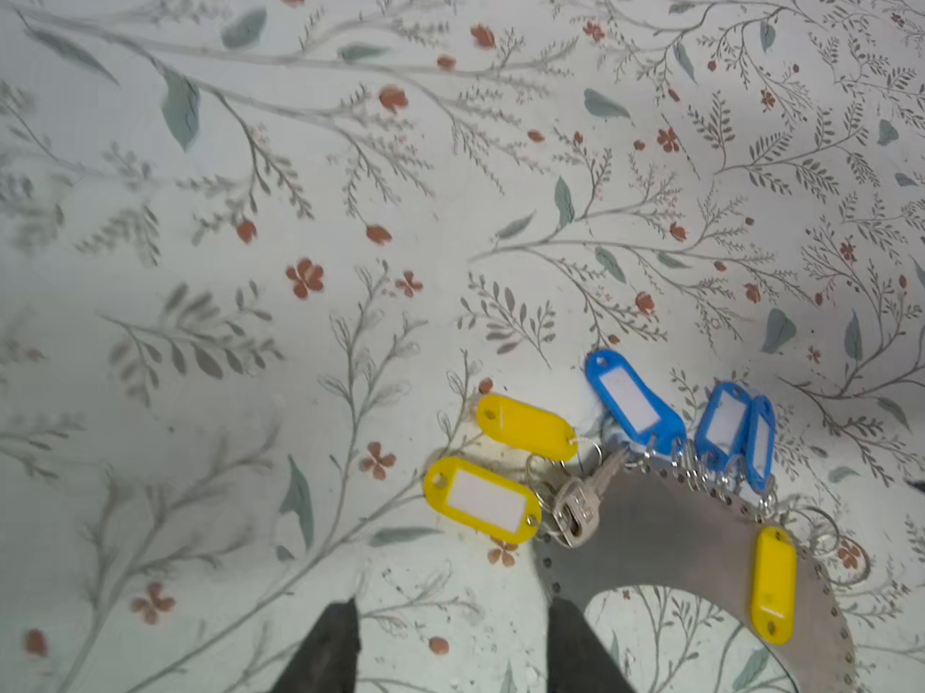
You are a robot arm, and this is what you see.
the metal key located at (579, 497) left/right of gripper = right
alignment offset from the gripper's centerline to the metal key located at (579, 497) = 5.8 cm to the right and 5.9 cm down
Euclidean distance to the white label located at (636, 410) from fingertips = 16.3 cm
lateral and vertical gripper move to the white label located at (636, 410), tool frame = 9.1 cm to the right and 3.8 cm down
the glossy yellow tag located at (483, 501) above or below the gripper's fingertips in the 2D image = above
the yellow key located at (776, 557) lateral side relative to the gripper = right
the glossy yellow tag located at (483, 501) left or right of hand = right
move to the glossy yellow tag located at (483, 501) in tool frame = 1.6 cm to the right, 5.1 cm down and 8.8 cm forward
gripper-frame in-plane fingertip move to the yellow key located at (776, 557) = 16.0 cm to the right and 10.0 cm down
